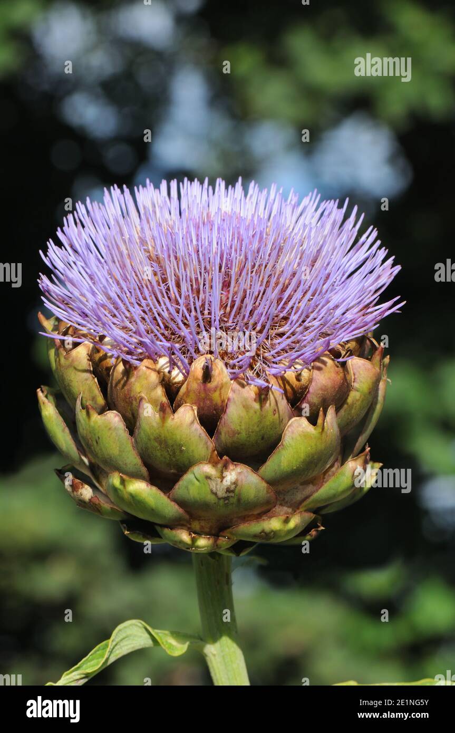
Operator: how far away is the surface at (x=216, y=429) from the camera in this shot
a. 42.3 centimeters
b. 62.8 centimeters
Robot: a
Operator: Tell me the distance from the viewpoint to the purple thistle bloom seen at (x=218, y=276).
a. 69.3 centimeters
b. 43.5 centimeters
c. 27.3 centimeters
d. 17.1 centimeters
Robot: b
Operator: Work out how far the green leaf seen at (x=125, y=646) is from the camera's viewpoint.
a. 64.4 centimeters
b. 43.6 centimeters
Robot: b
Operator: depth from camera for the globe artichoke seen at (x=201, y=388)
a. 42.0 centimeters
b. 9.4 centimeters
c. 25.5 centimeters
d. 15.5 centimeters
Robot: a
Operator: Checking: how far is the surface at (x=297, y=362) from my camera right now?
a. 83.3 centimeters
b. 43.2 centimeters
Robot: b
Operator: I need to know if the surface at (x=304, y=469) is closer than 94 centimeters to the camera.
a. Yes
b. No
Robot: a
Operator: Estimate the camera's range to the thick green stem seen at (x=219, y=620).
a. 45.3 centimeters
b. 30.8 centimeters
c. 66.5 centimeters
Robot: a
